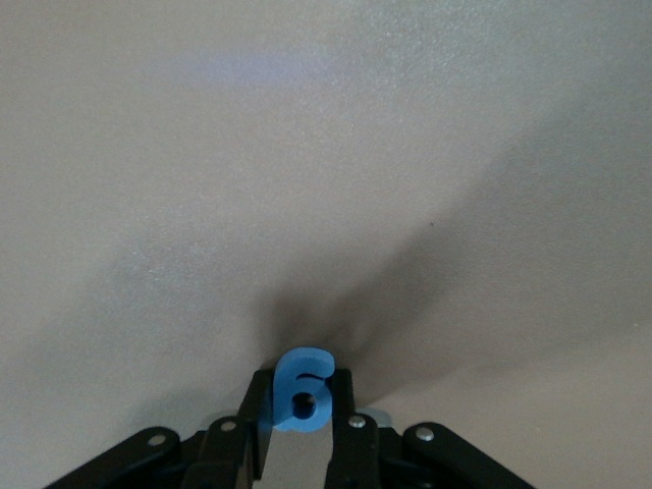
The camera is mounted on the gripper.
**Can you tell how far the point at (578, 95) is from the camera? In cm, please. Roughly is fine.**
It's about 13 cm away.

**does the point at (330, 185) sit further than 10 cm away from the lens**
yes

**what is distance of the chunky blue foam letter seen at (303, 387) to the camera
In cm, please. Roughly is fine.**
The depth is 14 cm.

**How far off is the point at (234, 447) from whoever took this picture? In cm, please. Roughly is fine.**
Around 10 cm.

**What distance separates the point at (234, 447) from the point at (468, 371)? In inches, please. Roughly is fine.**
approx 4 in

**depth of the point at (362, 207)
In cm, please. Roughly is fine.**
About 14 cm.

